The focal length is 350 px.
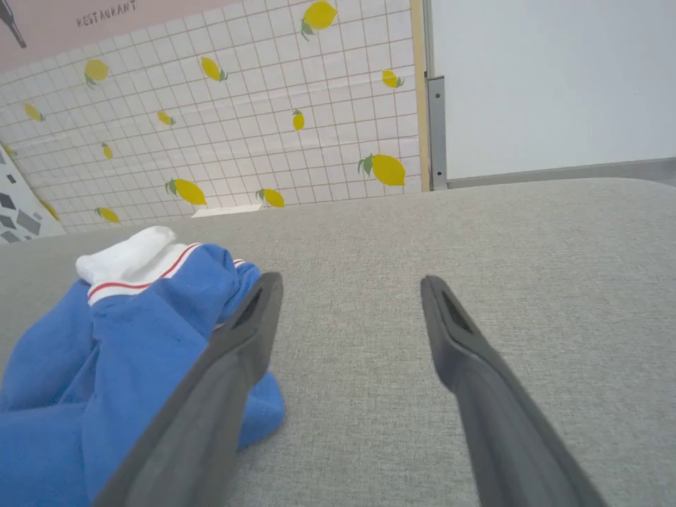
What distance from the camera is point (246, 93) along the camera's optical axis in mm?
828

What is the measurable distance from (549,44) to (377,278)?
89.6 cm

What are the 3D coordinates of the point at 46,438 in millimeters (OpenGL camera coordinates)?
(-126, -80, -146)

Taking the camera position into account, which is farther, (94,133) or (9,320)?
(94,133)

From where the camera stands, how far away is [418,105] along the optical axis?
0.78 metres

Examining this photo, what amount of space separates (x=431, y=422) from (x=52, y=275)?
0.44 metres

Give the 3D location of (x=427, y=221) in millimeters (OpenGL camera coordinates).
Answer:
(91, 33, -350)

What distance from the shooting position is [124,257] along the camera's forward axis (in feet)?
0.84

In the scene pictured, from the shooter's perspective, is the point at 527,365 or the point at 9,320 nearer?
the point at 527,365

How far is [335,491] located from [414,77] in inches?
30.92

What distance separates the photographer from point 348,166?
0.89 meters

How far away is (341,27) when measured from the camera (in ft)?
2.36

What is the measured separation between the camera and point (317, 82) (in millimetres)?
786

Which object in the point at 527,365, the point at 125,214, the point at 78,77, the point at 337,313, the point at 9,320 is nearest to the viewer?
the point at 527,365

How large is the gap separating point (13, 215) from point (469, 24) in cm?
157.4

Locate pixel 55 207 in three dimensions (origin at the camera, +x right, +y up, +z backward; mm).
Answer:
(-945, 155, -1146)

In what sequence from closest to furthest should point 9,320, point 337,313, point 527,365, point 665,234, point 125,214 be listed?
point 527,365
point 337,313
point 665,234
point 9,320
point 125,214

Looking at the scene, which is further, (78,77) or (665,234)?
(78,77)

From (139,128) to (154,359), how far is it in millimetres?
950

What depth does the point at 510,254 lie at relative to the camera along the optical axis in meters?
0.28

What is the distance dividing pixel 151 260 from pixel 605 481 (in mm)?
301

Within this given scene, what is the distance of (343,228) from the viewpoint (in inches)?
14.38

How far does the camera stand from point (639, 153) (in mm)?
927
